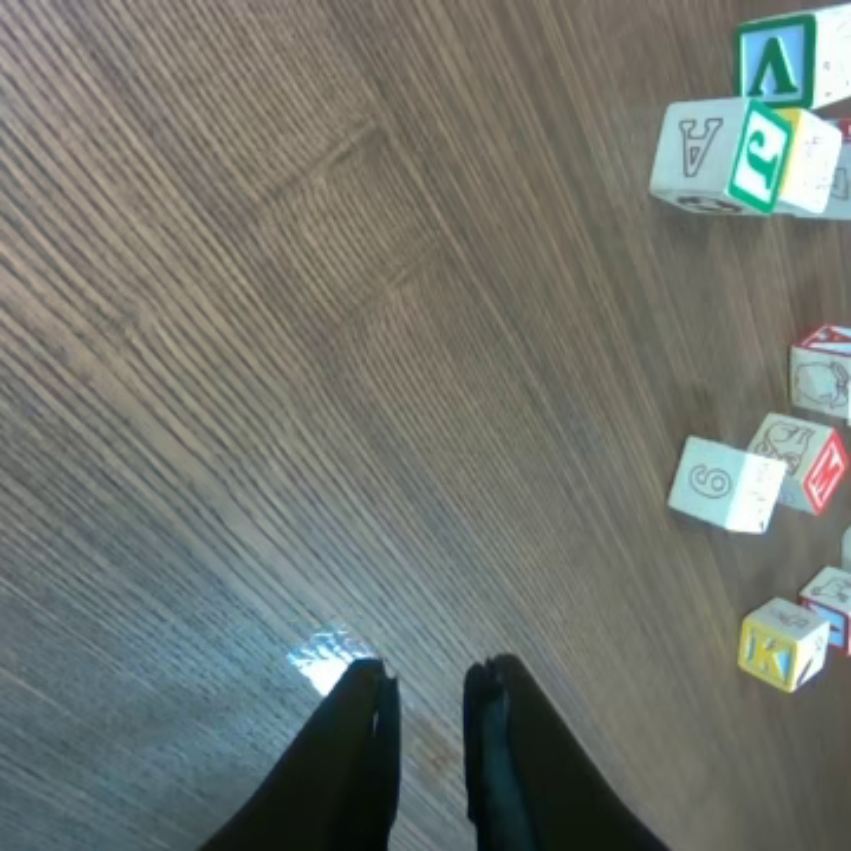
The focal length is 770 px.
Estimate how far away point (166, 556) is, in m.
0.18
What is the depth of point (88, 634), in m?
0.18
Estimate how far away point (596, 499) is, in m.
0.28
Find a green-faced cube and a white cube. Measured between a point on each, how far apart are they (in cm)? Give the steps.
Green-faced cube: pixel (726, 138), depth ≈ 23.7 cm
White cube: pixel (726, 488), depth ≈ 29.1 cm
Difference across the image ≈ 11.4 cm
Depth difference = 29.1 - 23.7 = 5.4 cm
Distance = sqrt(difference across the image^2 + depth difference^2) = sqrt(11.4^2 + 5.4^2) = 12.6 cm
